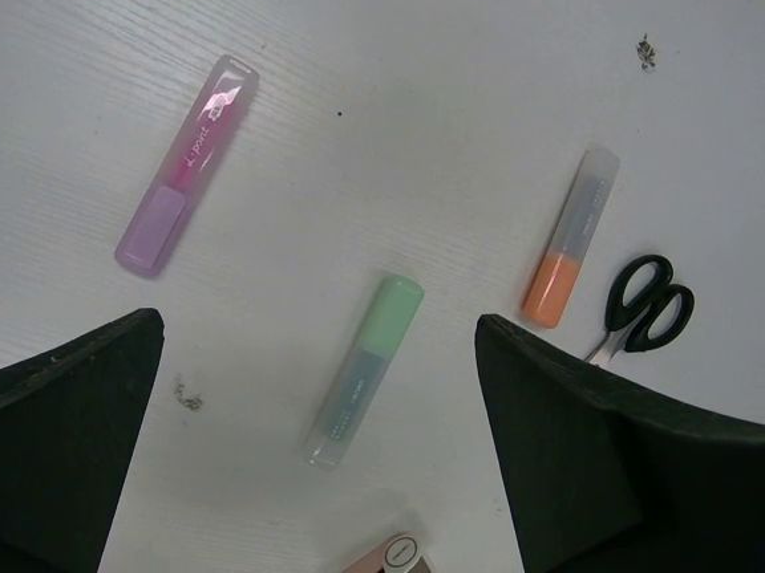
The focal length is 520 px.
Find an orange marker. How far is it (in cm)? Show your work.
Pixel: (547, 295)
Opposite edges: (537, 322), (608, 151)
Size in the image = √((608 − 537)² + (322 − 151)²) = 185 px
Real size ≈ 11.7 cm
Depth = focal length × real size / size in the image = 520 × 11.7 / 185 = 32.9 cm
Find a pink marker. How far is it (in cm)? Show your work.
Pixel: (178, 185)
Opposite edges: (132, 271), (243, 64)
Size in the image = √((243 − 132)² + (271 − 64)²) = 235 px
Real size ≈ 11.6 cm
Depth = focal length × real size / size in the image = 520 × 11.6 / 235 = 25.7 cm
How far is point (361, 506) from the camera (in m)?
0.31
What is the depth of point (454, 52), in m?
0.30
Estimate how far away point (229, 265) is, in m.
0.28
